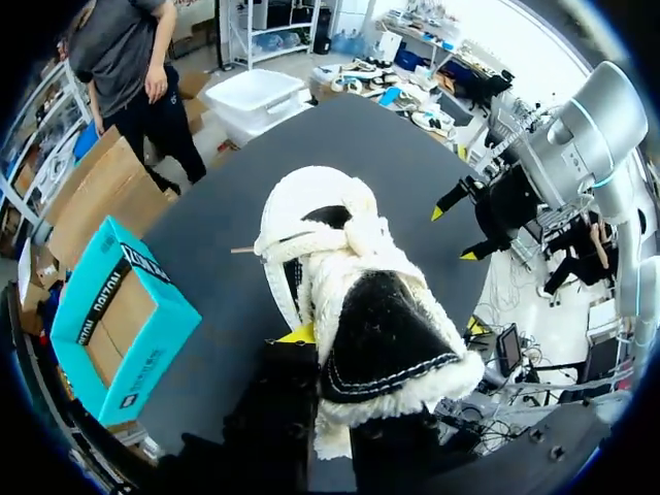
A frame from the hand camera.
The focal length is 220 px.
Point (152, 264) sits 30 cm from the camera.
Out of point (166, 287) and point (388, 84), closest to the camera is point (166, 287).
Point (241, 149) is at a depth of 50 cm.
The camera's distance to point (278, 137) comes out to 53 cm.
